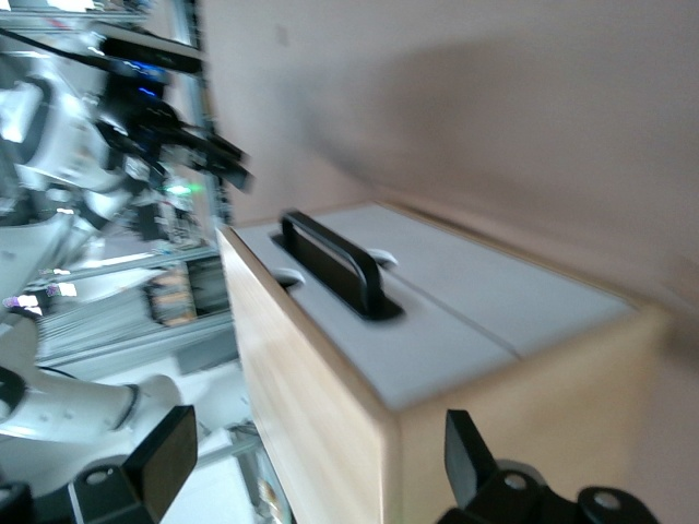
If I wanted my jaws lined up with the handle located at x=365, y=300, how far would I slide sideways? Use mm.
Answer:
20 millimeters right
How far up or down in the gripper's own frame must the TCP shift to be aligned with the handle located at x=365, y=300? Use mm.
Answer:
26 millimeters up
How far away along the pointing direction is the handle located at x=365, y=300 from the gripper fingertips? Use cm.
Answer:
10.0 centimeters
